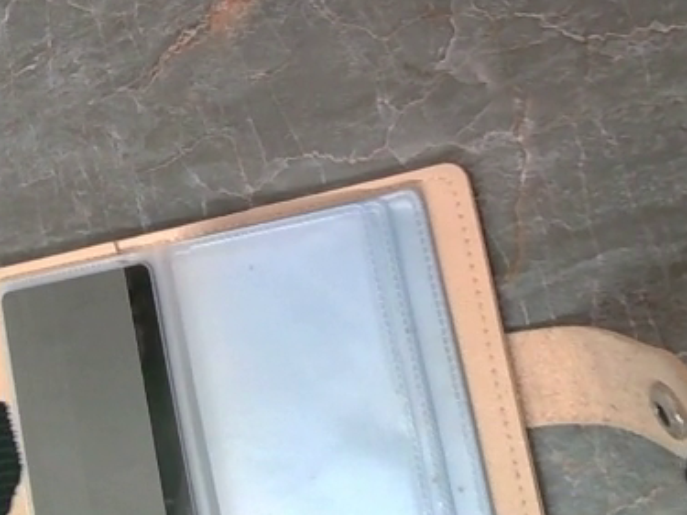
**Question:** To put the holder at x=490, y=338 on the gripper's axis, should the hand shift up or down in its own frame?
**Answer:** Down

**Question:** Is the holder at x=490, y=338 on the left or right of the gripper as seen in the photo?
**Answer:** Right

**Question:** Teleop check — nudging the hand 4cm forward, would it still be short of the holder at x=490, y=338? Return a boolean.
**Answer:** True

